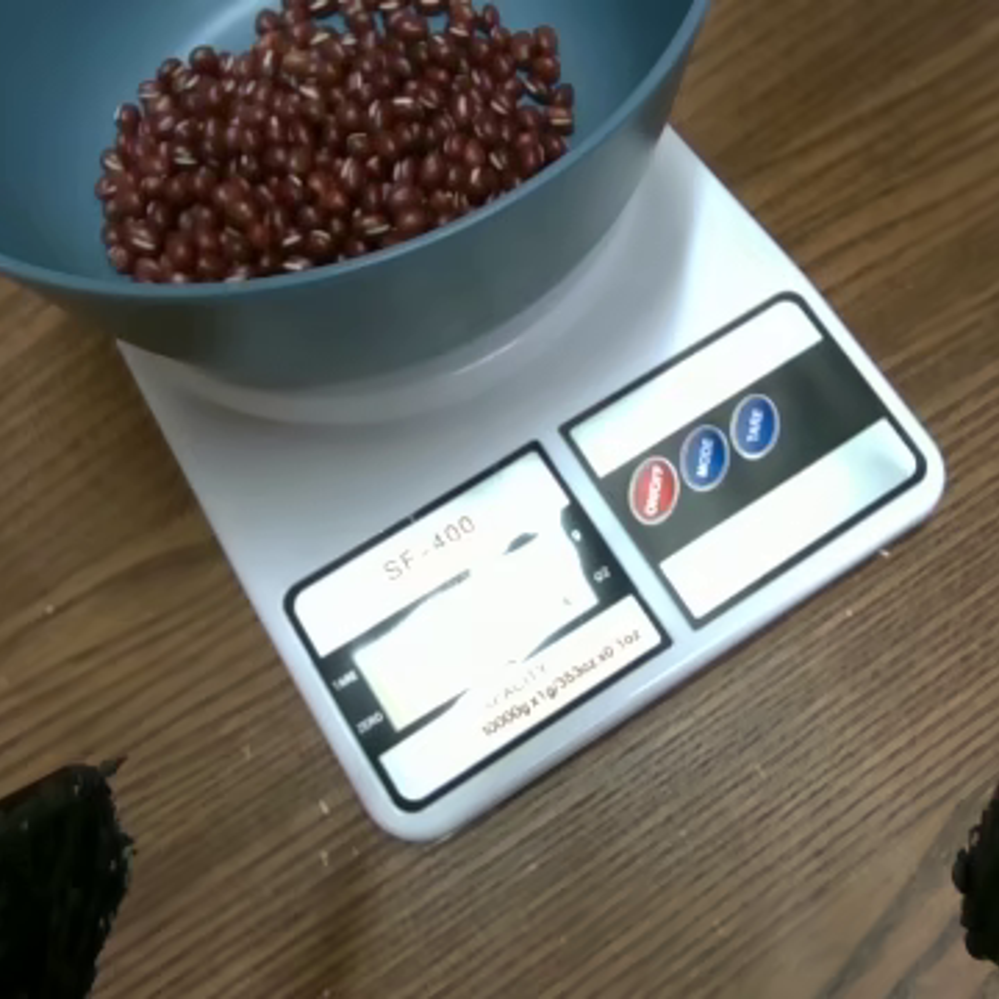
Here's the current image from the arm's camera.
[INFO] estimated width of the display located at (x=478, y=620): 66 millimeters
